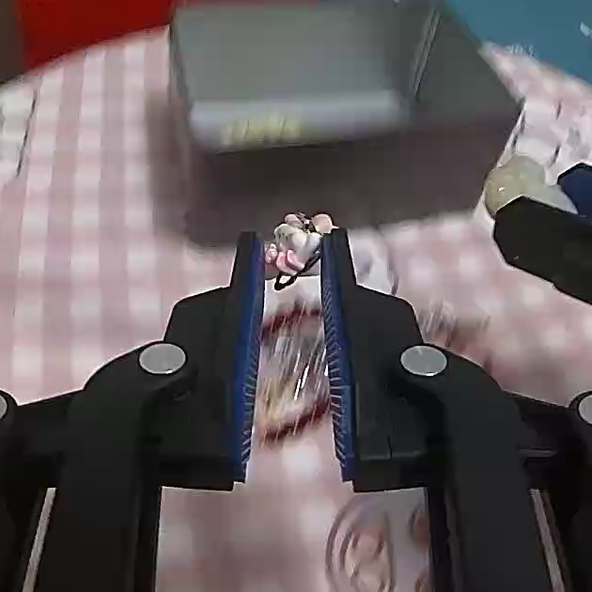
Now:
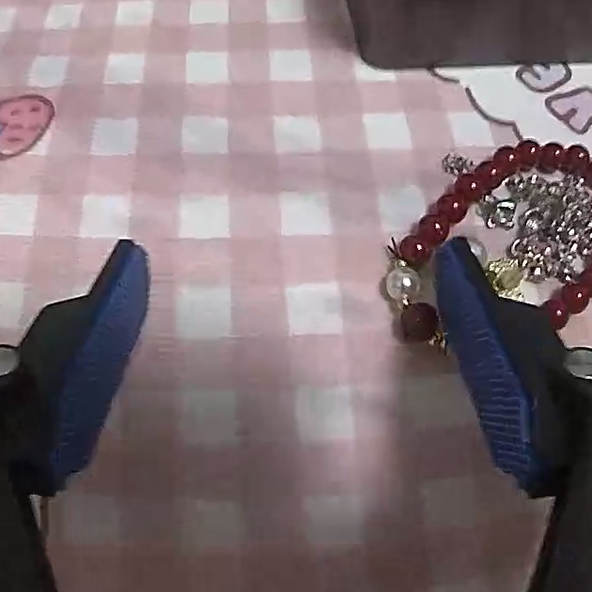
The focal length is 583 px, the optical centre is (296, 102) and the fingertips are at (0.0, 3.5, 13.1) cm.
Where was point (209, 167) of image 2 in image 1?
[89, 330]
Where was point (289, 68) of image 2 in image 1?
[140, 258]
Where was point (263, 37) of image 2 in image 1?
[123, 235]
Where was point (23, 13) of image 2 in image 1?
out of view
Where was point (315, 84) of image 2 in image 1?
[157, 269]
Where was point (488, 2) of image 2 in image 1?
[281, 199]
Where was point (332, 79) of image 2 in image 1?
[167, 269]
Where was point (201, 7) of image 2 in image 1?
[81, 211]
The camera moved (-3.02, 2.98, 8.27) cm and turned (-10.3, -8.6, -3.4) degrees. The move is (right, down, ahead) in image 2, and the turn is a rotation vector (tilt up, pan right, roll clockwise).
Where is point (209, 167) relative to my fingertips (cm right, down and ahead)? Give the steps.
In image 1: (89, 330)
Lens distortion: too large to triangulate
Depth by eye ≈ 14.7 cm
Right of the camera = (x − centre x) × depth ÷ focal length = (209 − 296) × 14.7 ÷ 583 = -2.2 cm
Down from the camera = (y − centre y) × depth ÷ focal length = (167 − 102) × 14.7 ÷ 583 = 1.6 cm
From the fingertips = (right, down, depth) − fingertips = (-2.2, 1.6, 14.7) − (0.0, 3.5, 13.1) = (-2.2, -1.9, 1.6) cm
Between the fingers? no
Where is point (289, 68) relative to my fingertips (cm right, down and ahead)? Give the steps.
In image 1: (140, 258)
Lens distortion: too large to triangulate
Depth by eye ≈ 17.0 cm
Right of the camera = (x − centre x) × depth ÷ focal length = (289 − 296) × 17.0 ÷ 583 = -0.2 cm
Down from the camera = (y − centre y) × depth ÷ focal length = (68 − 102) × 17.0 ÷ 583 = -1.0 cm
From the fingertips = (right, down, depth) − fingertips = (-0.2, -1.0, 17.0) − (0.0, 3.5, 13.1) = (-0.2, -4.5, 3.9) cm
Between the fingers? no
